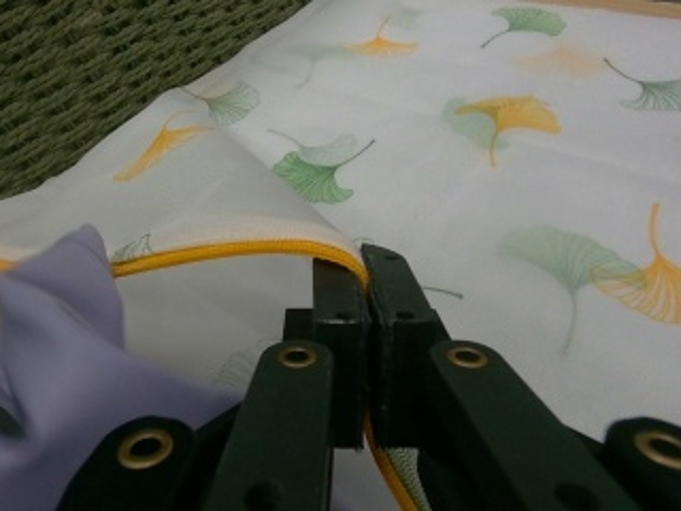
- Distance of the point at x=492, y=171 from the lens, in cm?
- around 23.1 cm
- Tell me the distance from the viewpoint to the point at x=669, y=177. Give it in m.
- around 0.218 m
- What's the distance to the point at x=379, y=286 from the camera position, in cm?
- around 9.0 cm
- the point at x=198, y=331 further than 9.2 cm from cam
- yes
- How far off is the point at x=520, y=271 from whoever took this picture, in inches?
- around 7.5 in
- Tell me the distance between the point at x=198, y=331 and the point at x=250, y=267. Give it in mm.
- around 35 mm
